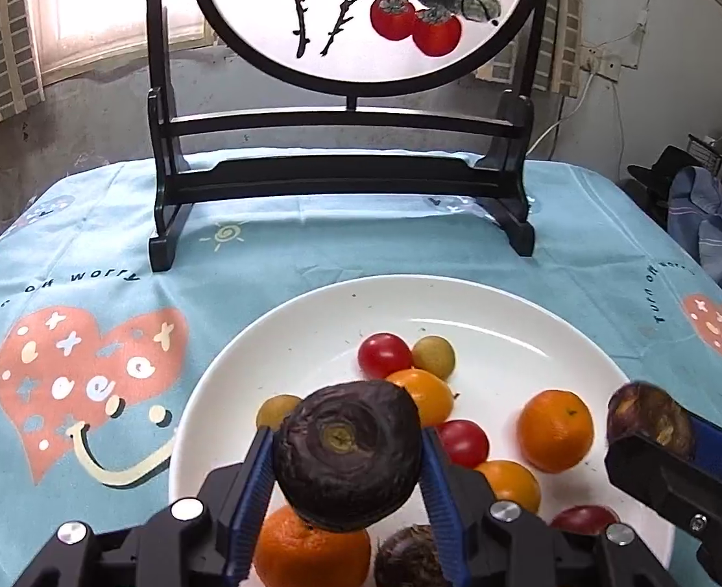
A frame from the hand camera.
Operator: The black-framed persimmon screen seen at (x=344, y=52) vs the round white ceramic plate seen at (x=481, y=310): is the first one farther from the camera? (yes/no)
Robot: yes
Operator: Kindly provide the distance between the orange tangerines seen at (x=313, y=555) and the round white ceramic plate seen at (x=481, y=310). (Unit: inches) Reply in plain English.
Robot: It's about 7.4 inches.
Operator: Checking: how far is the point at (x=617, y=197) from my camera right now, in inches? Reply in plain English.
Robot: It's about 20.1 inches away.
Operator: Find the real distance, not the image one, between the point at (x=648, y=325) and the black-framed persimmon screen seen at (x=344, y=52). (Unit: inches) Reply in plain English.
Robot: My estimate is 14.1 inches.
